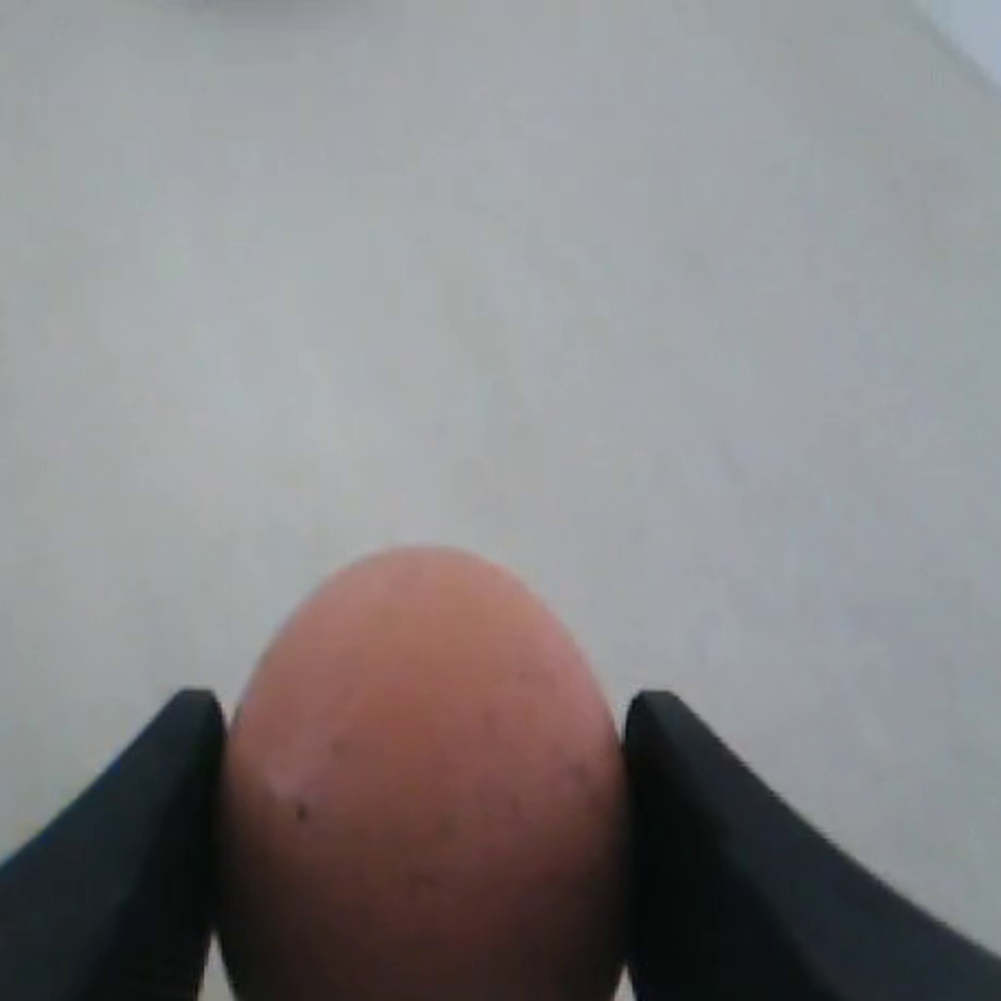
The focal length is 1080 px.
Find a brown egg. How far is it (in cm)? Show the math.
Location: (424, 784)
Edges: (222, 801), (626, 801)
Apparent size = 626 − 222 = 404 px
True size ≈ 3.9 cm
Distance = focal length × true size ÷ apparent size = 1080 × 3.9 ÷ 404 = 10.4 cm
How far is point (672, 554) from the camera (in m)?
0.399
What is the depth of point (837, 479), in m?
0.419
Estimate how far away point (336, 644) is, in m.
0.104
